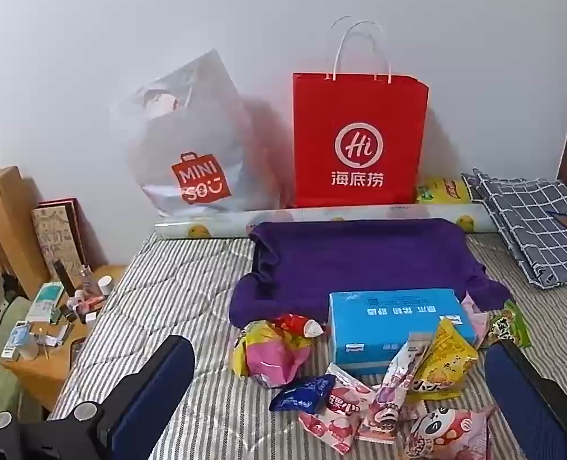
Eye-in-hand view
* **distance from camera to the wooden nightstand @ 54,325 (mm):** 673
* **the Miniso plastic bag @ 199,146 depth value (mm):** 553
* **the yellow packet @ 445,359 range from camera (mm):** 275
* **lens-to-green packet @ 510,328 distance (mm):** 337
* **the purple towel @ 362,264 depth estimate (mm):** 529
* **camera depth of the pink panda packet @ 451,431 (mm):** 230
